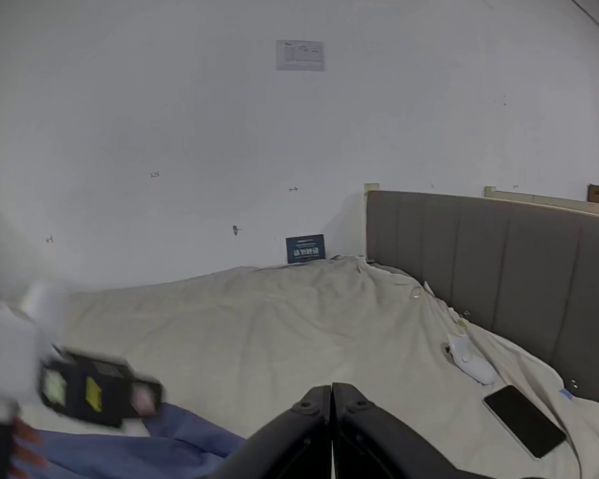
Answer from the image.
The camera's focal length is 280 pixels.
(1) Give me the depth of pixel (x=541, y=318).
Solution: Close to 36.2 cm.
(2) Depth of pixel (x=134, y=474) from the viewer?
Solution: Maybe 26.8 cm.
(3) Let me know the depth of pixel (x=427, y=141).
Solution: Somewhere near 133.9 cm.
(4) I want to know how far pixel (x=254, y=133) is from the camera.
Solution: Depth: 119.4 cm.
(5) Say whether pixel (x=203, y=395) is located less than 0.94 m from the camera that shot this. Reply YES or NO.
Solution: YES.
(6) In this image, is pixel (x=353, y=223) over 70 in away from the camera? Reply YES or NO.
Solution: NO.
